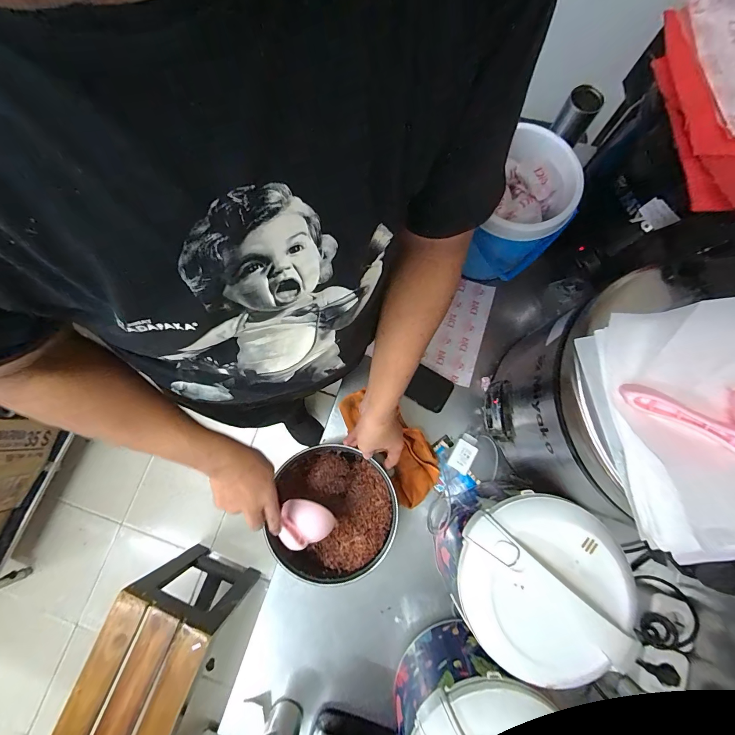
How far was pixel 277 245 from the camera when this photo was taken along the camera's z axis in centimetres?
23.3

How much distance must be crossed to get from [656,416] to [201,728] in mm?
1636

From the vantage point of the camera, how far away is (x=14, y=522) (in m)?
1.226

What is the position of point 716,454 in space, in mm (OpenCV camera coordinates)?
(387, 96, 384)

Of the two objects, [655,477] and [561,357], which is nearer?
[655,477]

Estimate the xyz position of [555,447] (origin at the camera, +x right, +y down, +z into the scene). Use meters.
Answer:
(0.265, 0.113, 0.489)

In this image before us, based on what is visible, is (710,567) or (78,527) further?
(78,527)

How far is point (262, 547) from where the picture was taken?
1414mm

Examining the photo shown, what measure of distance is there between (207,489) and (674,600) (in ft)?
5.046

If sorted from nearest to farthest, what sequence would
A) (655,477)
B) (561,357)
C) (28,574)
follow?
(655,477) → (561,357) → (28,574)

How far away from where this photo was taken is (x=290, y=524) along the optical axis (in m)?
0.581

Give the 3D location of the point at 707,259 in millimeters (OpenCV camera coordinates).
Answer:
(412, -131, 420)

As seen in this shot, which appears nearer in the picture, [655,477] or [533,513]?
[655,477]

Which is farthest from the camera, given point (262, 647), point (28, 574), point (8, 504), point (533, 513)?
point (28, 574)

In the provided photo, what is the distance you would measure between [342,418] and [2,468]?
124.6 cm

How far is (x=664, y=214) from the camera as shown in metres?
0.526

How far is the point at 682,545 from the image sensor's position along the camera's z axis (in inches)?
13.15

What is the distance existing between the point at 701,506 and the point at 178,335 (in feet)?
1.651

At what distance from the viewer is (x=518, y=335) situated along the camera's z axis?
887mm

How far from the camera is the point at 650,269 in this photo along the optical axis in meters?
0.448

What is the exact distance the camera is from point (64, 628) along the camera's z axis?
51.66 inches

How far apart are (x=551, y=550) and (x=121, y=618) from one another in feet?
3.794

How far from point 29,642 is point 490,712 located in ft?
5.731
